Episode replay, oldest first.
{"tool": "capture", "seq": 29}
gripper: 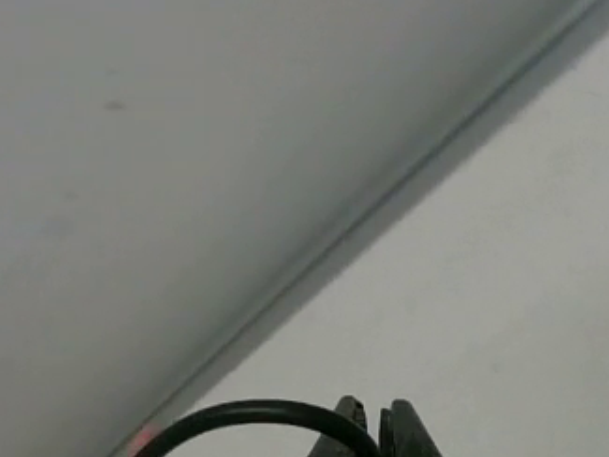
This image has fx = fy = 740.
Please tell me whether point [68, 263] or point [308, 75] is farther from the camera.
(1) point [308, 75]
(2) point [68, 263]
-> 2
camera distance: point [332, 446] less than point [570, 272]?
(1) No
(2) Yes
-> 2
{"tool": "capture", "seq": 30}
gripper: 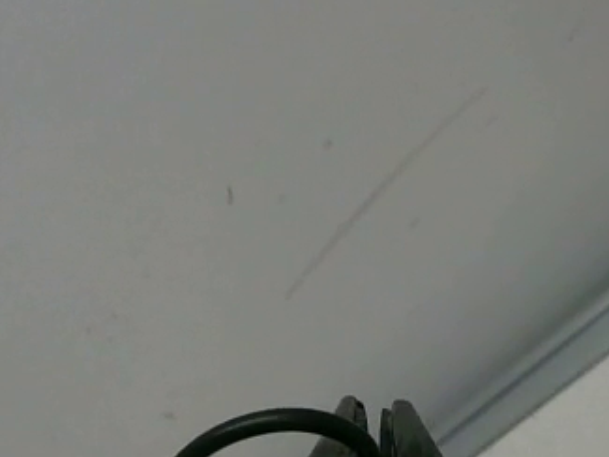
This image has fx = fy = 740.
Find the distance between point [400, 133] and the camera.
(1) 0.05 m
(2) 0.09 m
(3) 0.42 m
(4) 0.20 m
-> 3
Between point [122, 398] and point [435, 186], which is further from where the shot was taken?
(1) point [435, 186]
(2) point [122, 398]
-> 2
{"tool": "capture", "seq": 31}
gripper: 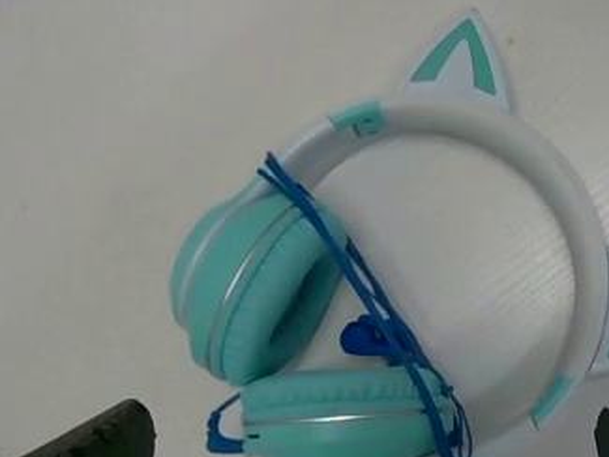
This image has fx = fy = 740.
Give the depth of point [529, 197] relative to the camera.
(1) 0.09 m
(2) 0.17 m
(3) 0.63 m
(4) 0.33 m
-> 4
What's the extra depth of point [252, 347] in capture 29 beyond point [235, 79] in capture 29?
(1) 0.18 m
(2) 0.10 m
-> 2
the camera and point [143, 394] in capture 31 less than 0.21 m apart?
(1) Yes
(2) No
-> 2
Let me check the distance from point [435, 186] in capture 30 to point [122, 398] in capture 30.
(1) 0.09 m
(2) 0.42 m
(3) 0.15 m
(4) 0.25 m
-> 4
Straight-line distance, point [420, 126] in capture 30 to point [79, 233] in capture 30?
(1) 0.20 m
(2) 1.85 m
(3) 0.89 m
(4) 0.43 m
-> 1
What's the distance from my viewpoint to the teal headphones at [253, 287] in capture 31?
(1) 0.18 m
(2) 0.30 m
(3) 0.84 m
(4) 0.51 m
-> 2
